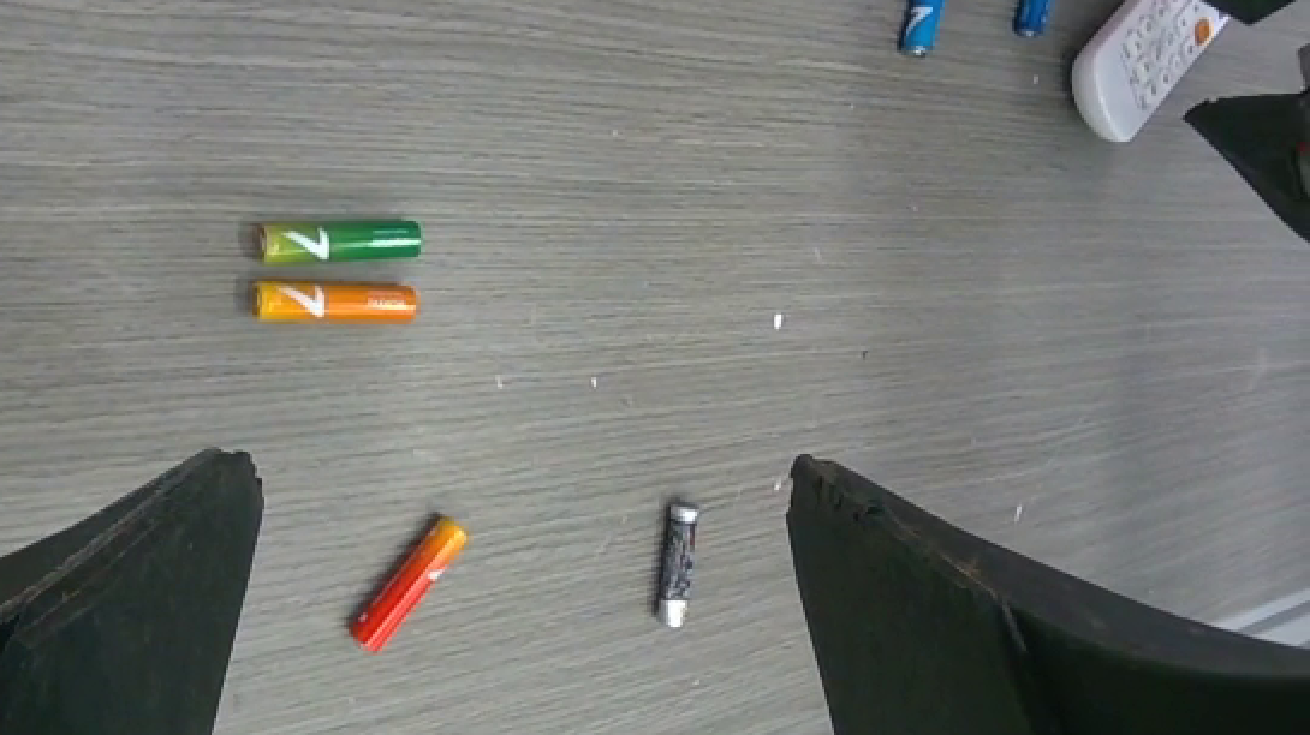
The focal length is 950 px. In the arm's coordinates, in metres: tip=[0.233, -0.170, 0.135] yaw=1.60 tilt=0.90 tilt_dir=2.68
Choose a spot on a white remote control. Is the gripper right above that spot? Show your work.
White remote control: at (1130, 66)
Spot straight below the gripper: (294, 382)
Error right in the image ≈ 0.348 m
Error up in the image ≈ 0.112 m
Image right, in the arm's axes = (cos(yaw), sin(yaw)) = (cos(1.60), sin(1.60)) = (-0.029, 1.000)
Image up, in the arm's axes = (-sin(yaw), cos(yaw)) = (-1.000, -0.029)
Move = error right × image right + error up × image up = 0.348 × (-0.029, 1.000) + 0.112 × (-1.000, -0.029) = (-0.122, 0.345) m
Goal = tip + move = (0.233, -0.170) + (-0.122, 0.345) = (0.111, 0.175) m
Length of the move = √((-0.122)² + 0.345²) = 0.366 m
Lined up (within 0.02 m)? 0.366 ≥ 0.02, so no
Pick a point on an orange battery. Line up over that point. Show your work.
Orange battery: at (441, 544)
Spot straight below the gripper: (294, 382)
Error right in the image ≈ 0.039 m
Error up in the image ≈ -0.048 m
Image right, in the arm's axes = (cos(yaw), sin(yaw)) = (cos(1.60), sin(1.60)) = (-0.029, 1.000)
Image up, in the arm's axes = (-sin(yaw), cos(yaw)) = (-1.000, -0.029)
Move = error right × image right + error up × image up = 0.039 × (-0.029, 1.000) + (-0.048) × (-1.000, -0.029) = (0.047, 0.040) m
Goal = tip + move = (0.233, -0.170) + (0.047, 0.040) = (0.280, -0.130) m
Length of the move = √(0.047² + 0.040²) = 0.062 m
Lined up before moving (within 0.02 m)? 0.062 ≥ 0.02, so no
